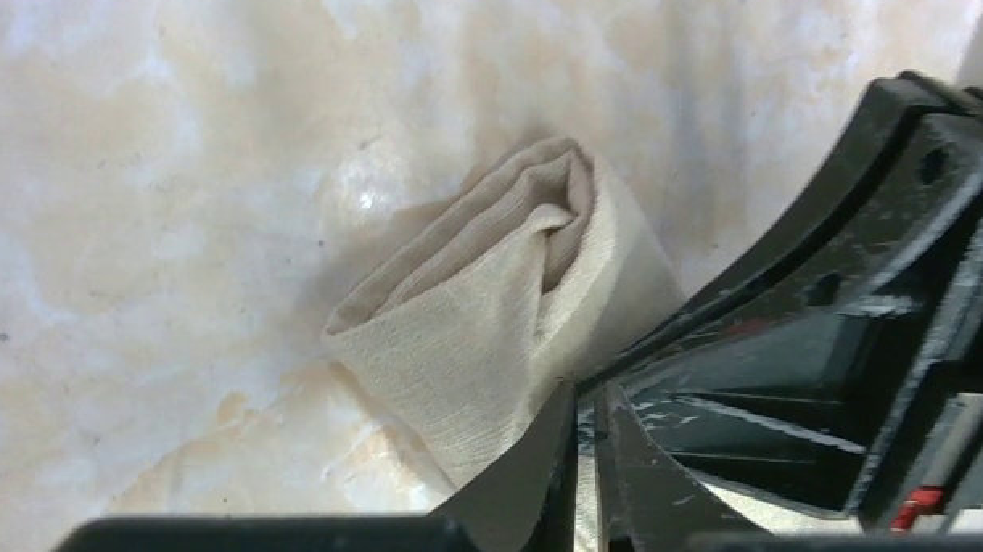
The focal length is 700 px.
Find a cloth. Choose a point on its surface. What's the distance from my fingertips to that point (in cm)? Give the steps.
Where the fingertips would meet: pixel (587, 401), depth ≈ 14.9 cm
Cloth: pixel (526, 287), depth ≈ 16.2 cm
Forward = object depth − fingertip depth = 16.2 − 14.9 = 1.3 cm
Right of the fingertips ≈ -1.4 cm
Down from the fingertips ≈ -2.5 cm
Total distance = √(forward² + right² + down²) = √(1.3² + (-1.4)² + (-2.5)²) = 3.1 cm
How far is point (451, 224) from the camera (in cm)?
17.5
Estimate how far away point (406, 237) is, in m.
0.17
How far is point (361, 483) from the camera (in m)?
0.17
